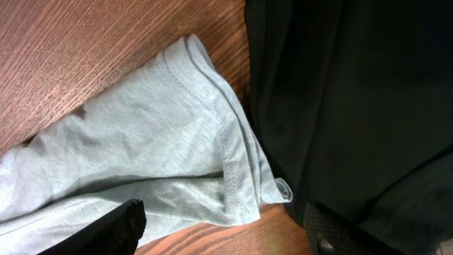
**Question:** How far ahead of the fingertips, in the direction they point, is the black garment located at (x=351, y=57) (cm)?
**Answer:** 8.4

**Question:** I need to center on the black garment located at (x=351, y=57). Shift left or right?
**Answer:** right

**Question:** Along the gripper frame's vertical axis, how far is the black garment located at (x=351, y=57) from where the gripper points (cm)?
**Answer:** up by 5.1

